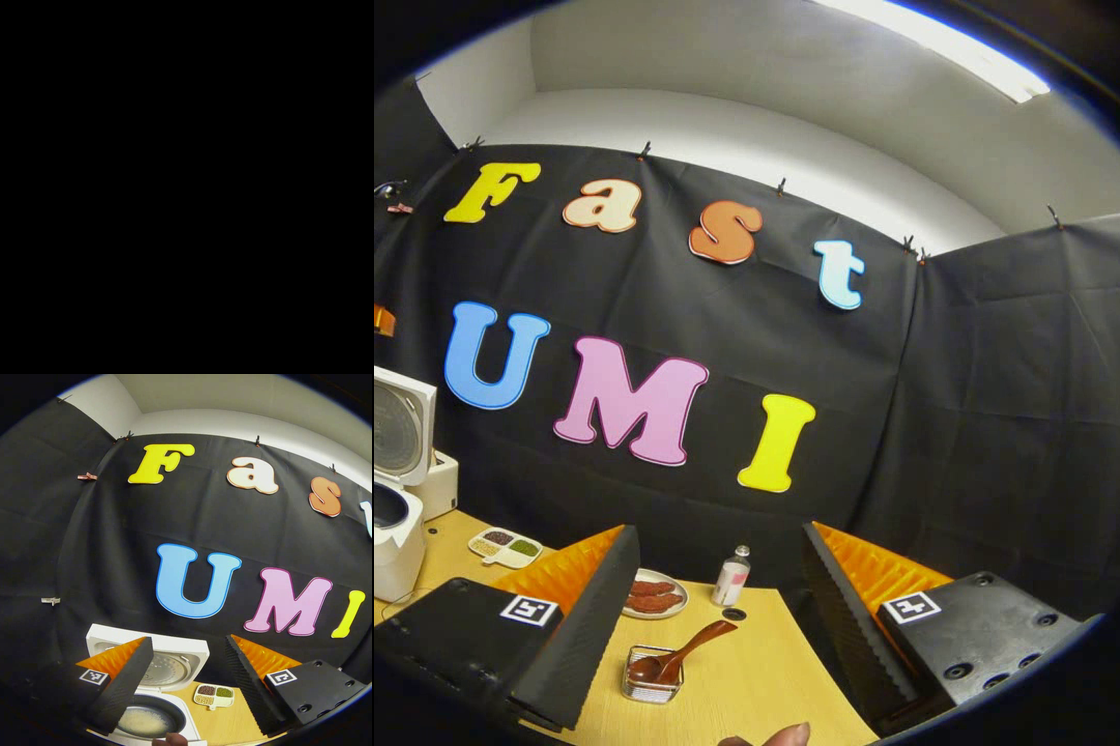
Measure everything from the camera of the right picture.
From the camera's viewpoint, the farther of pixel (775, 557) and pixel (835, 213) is pixel (835, 213).
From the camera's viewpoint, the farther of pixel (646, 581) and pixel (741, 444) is pixel (741, 444).
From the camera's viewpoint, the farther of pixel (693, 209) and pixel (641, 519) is pixel (693, 209).
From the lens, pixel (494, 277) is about 0.709 m away.
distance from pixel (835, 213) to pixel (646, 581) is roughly 1.387 m
